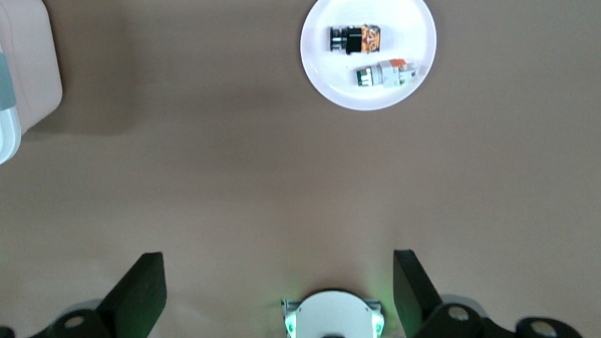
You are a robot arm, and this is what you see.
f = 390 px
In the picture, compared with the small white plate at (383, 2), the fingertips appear lower.
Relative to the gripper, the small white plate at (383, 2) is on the right.
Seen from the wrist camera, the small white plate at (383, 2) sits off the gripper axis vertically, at 6.7 inches up.
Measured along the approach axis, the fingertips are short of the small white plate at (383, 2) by 14.9 inches.
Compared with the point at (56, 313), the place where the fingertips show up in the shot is higher.
